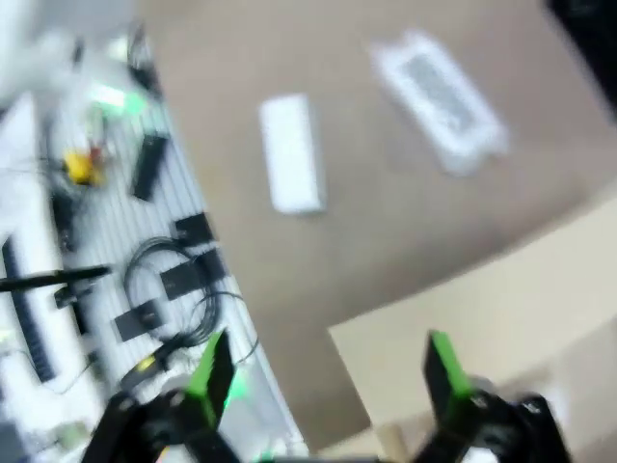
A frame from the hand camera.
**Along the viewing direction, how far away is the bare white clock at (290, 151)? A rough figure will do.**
0.38 m

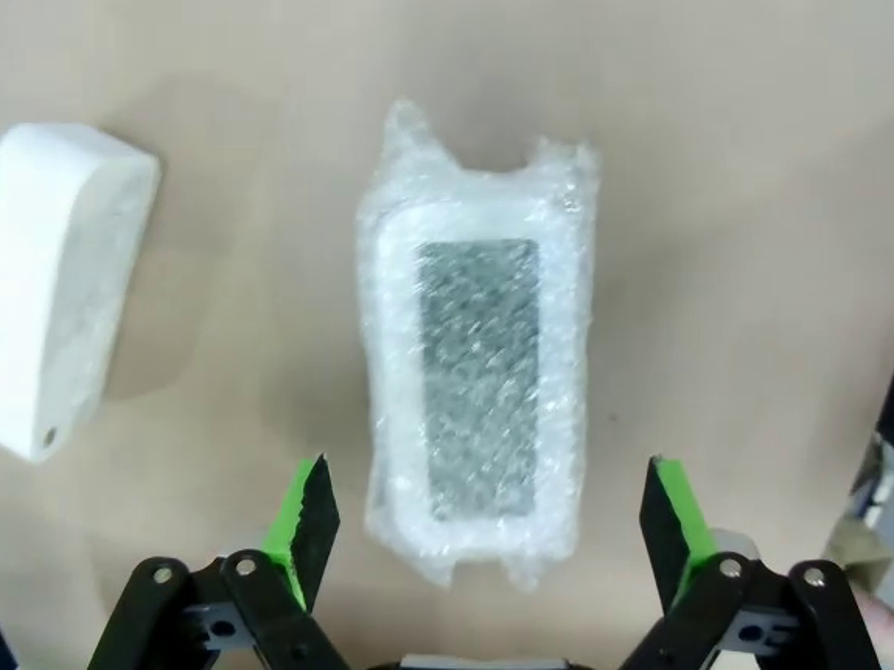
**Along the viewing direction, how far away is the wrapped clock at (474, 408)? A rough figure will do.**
0.20 m

